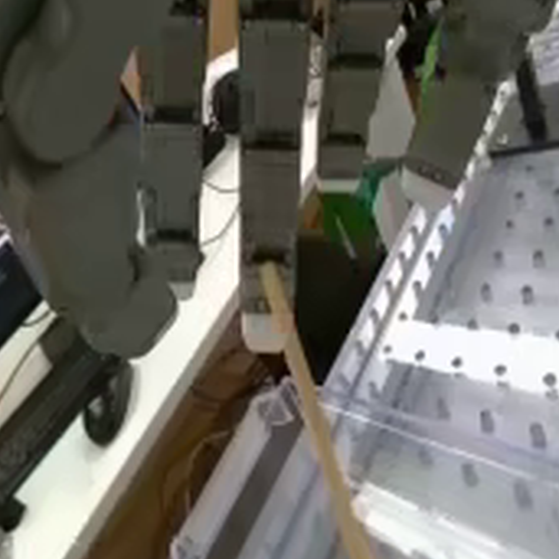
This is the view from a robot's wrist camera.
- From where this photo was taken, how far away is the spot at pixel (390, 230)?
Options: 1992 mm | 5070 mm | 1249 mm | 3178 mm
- 1249 mm
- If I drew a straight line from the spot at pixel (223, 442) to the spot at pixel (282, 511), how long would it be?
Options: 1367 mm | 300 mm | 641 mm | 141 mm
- 1367 mm
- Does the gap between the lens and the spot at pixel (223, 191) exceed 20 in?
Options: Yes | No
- Yes
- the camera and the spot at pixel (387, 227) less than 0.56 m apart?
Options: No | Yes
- No
